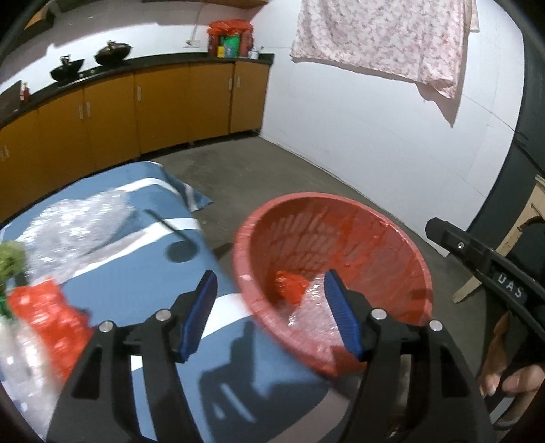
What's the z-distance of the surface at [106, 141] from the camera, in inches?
I'd estimate 41.0 inches.
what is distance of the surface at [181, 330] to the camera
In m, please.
Looks like 0.065 meters.
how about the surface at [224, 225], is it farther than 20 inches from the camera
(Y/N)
Y
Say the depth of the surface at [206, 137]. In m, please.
1.619 meters from the camera.
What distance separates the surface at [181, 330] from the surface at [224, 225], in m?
About 0.944 meters, straight-line.
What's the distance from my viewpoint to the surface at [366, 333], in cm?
Approximately 6.5 centimeters.
